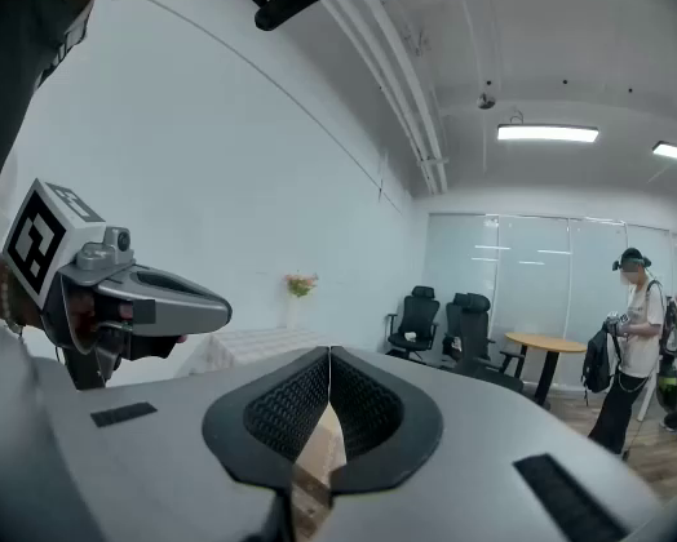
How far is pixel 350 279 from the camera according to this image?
1.699 metres

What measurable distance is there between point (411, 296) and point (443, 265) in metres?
0.673

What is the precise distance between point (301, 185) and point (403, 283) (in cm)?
228.0

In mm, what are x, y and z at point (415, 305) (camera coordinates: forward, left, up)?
(2726, -1109, -510)

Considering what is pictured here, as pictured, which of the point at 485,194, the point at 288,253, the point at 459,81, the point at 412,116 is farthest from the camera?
the point at 485,194

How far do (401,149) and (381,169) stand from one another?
0.846 metres

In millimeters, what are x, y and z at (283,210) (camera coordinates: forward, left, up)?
(1047, 314, 338)

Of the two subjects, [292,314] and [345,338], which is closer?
[292,314]

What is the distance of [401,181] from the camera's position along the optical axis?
243.6 centimetres

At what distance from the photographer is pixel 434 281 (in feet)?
9.091

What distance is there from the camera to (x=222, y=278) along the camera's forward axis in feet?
2.747

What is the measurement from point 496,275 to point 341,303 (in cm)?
226.8

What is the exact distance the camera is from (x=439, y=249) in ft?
9.038

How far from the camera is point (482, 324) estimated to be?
158.9cm

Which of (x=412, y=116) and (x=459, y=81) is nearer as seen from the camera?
(x=412, y=116)

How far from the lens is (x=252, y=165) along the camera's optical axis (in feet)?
2.766

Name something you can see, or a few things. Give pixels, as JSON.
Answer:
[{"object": "round table", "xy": [545, 351]}]

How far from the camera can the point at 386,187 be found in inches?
81.40
